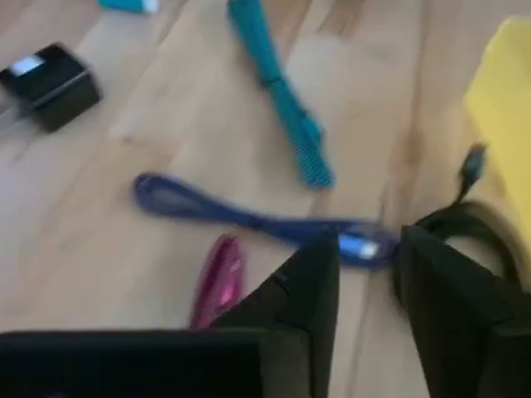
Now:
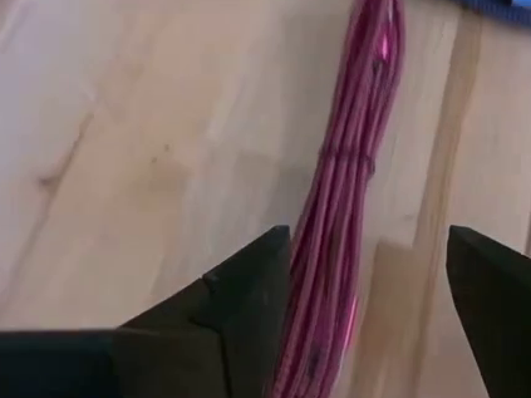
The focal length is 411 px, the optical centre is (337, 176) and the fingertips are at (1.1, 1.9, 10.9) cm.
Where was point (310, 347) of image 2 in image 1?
out of view
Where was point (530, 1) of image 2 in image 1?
[350, 248]
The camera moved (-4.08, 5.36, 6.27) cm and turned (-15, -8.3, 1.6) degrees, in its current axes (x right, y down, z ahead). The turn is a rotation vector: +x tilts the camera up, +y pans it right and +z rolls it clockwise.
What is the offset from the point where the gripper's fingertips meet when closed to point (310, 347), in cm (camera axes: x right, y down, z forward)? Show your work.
In image 1: out of view, so can't triangulate
Estimated depth ≈ 13.7 cm
Right of the camera = (x - centre x) · depth / focal length = (310 - 337) · 13.7 / 411 = -0.9 cm
Down from the camera = (y - centre y) · depth / focal length = (347 - 176) · 13.7 / 411 = 5.7 cm
Offset = (right, down, depth) - fingertips = (-0.9, 5.7, 13.7) - (1.1, 1.9, 10.9) = (-2.0, 3.8, 2.8) cm
If I closed now, would that point be between the fingertips? no
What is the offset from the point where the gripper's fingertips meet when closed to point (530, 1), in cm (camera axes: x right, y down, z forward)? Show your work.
In image 1: (350, 248)
Lens distortion: small
Without the rotation = (350, 248) rotated by (15, 8.3, -1.6) degrees = (411, 138)
Shift in y = 138 - 1 = 137 px
Pixels from centre = 138 - 176 = -38 px
Depth = (focal length · move down - pixels from centre · move ahead) / shift = (411 · 5.36 - (-38) · 6.27) / 137 = (2202.96 - (-238.26)) / 137 = 2441.22 / 137 = 17.8 cm
Right of the camera ≈ 8.5 cm
Down from the camera ≈ -7.7 cm
Offset = (right, down, depth) - fingertips = (8.5, -7.7, 17.8) - (1.1, 1.9, 10.9) = (7.4, -9.6, 6.9) cm
If I closed now, would that point be between the fingertips? no
